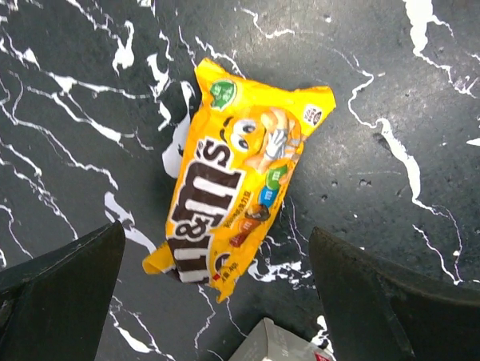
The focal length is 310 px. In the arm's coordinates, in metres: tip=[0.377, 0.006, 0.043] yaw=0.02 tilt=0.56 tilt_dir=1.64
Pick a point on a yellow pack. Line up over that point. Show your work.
Yellow pack: at (250, 130)
Going straight down, the gripper lands at: (215, 228)
Error right in the picture ≈ 0.015 m
Error up in the picture ≈ 0.049 m
Picture right, in the arm's axes = (cos(yaw), sin(yaw)) = (cos(0.02), sin(0.02)) = (1.000, 0.020)
Picture up, in the arm's axes = (-sin(yaw), cos(yaw)) = (-0.020, 1.000)
Move = error right · picture right + error up · picture up = 0.015 · (1.000, 0.020) + 0.049 · (-0.020, 1.000) = (0.014, 0.049) m
New position = tip + move = (0.377, 0.006) + (0.014, 0.049) = (0.391, 0.055) m
Length of the move = √(0.014² + 0.049²) = 0.051 m
Already lined up (within 0.02 m)? 0.051 ≥ 0.02, so no
